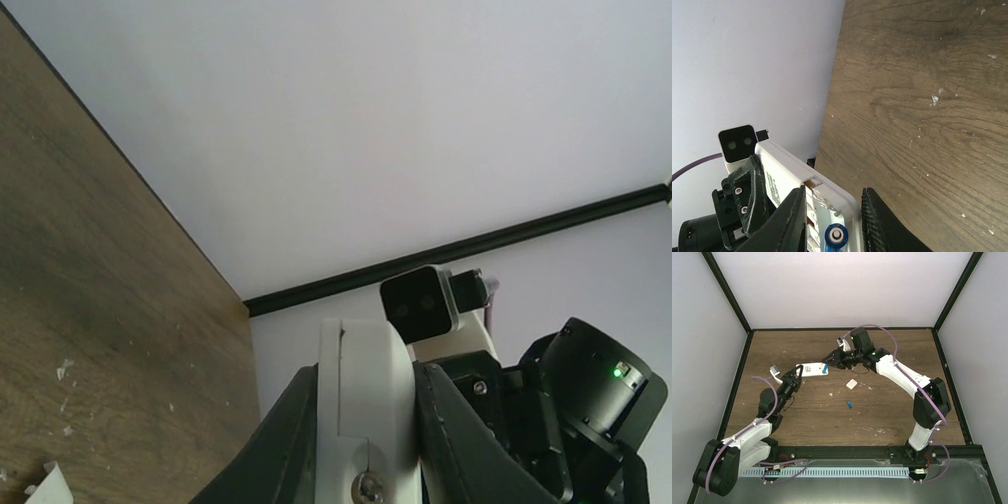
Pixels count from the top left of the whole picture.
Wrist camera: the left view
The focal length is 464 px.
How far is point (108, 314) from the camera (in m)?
0.44
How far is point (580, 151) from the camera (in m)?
0.85
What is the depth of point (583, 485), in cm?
27.7
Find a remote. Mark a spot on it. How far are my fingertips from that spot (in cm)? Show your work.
Where the fingertips would meet: pixel (368, 393), depth ≈ 9.5 cm
Remote: pixel (363, 404), depth ≈ 8.0 cm
Ahead = object depth − fingertip depth = 8.0 − 9.5 = -1.5 cm
Right of the fingertips ≈ -0.1 cm
Down from the fingertips ≈ -0.4 cm
Straight-line distance = √(ahead² + right² + down²) = √((-1.5)² + (-0.1)² + (-0.4)²) = 1.6 cm
